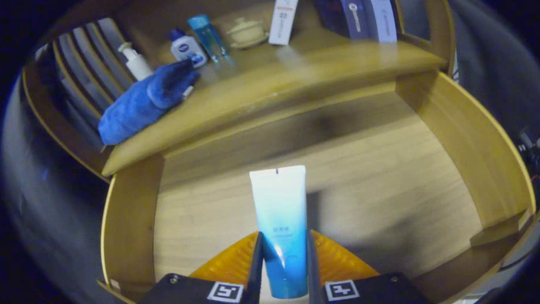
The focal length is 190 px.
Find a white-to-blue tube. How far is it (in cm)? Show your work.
Location: (281, 225)
Opposite edges: (262, 236), (308, 230)
Apparent span = sqrt((308 - 262)**2 + (236 - 230)**2) = 46 px
True span ~ 3.3 cm
Distance from the camera = focal length * true span / apparent span = 190 * 3.3 / 46 = 13.6 cm
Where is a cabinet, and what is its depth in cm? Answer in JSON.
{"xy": [282, 81], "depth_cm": 18.6}
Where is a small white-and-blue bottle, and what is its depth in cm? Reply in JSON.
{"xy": [187, 49], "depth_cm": 30.7}
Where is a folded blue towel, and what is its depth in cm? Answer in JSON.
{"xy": [144, 102], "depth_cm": 18.5}
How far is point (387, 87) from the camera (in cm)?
29.6
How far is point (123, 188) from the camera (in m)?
0.224
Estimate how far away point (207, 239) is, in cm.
22.8
